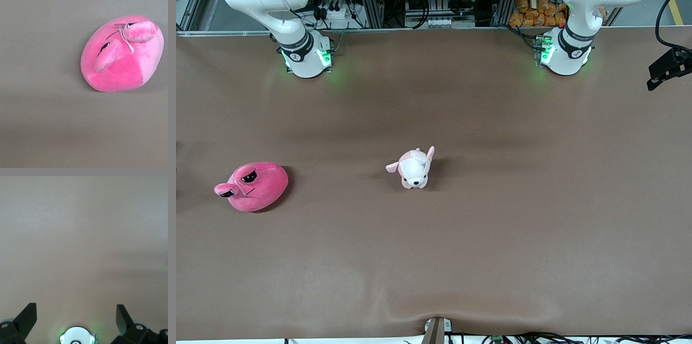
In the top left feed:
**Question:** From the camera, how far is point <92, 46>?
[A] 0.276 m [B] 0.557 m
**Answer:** [B] 0.557 m

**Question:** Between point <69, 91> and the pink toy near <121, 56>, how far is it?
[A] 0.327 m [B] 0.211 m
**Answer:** [B] 0.211 m

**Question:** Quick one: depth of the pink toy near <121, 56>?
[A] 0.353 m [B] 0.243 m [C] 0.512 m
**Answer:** [C] 0.512 m

